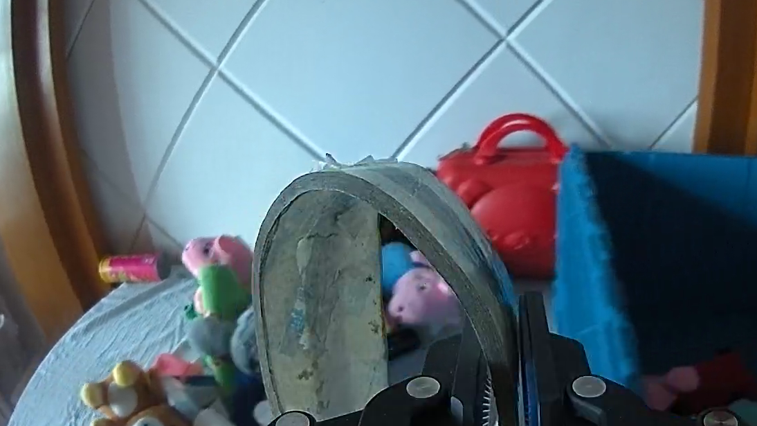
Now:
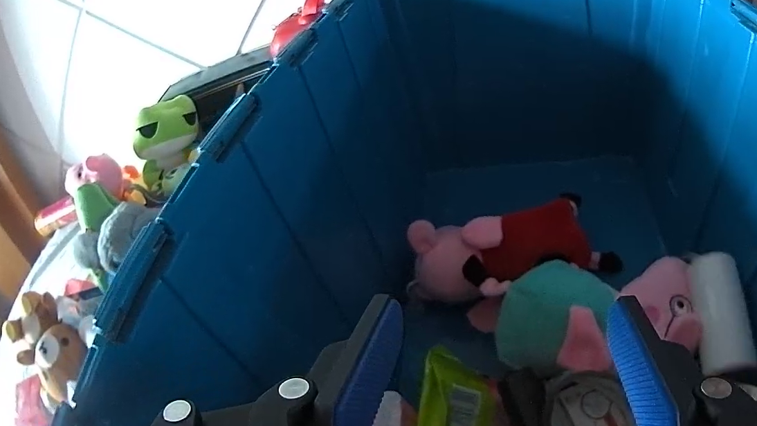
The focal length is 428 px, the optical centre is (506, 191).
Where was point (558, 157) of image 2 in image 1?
[697, 316]
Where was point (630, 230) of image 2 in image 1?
out of view
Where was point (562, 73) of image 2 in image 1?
[718, 247]
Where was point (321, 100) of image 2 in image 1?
hidden
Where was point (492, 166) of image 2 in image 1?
[643, 321]
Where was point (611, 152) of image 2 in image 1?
[738, 312]
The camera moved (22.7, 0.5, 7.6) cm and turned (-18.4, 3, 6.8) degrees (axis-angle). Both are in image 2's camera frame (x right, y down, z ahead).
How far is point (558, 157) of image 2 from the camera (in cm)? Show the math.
In image 1: (697, 316)
Lens distortion: too large to triangulate
Depth by eye ~ 63.2 cm
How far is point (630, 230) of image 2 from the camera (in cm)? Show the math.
In image 1: out of view, so can't triangulate
Depth by eye ~ 52.4 cm
